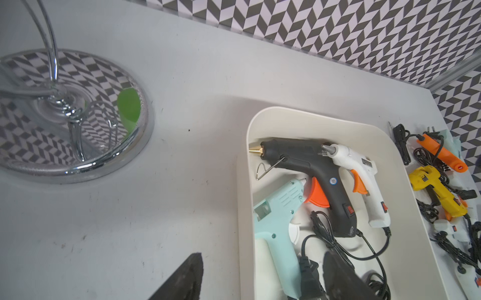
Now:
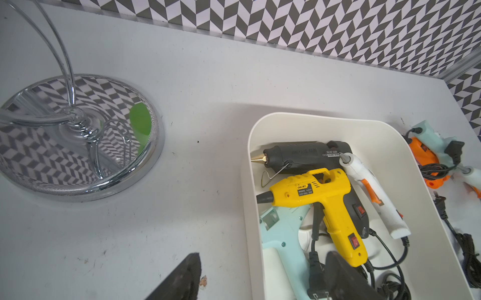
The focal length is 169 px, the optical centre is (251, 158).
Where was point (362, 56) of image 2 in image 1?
[356, 60]
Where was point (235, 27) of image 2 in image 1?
[232, 18]
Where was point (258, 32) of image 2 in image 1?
[256, 26]
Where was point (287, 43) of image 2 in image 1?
[284, 40]
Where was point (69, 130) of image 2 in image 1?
[49, 106]
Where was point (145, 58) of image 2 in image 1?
[137, 41]
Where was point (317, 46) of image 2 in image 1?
[313, 45]
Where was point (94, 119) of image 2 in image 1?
[78, 98]
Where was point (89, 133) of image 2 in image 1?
[71, 111]
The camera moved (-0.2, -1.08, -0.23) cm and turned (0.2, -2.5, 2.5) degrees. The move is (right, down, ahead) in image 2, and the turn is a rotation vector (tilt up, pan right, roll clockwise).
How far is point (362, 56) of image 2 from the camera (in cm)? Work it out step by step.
Same point in image 1: (356, 60)
Lens distortion: small, but non-square pixels can throw off triangulation
Depth ≈ 52.2 cm
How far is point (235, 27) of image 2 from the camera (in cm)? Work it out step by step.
Same point in image 1: (232, 18)
Lens distortion: small, but non-square pixels can throw off triangulation
Depth ≈ 37.8 cm
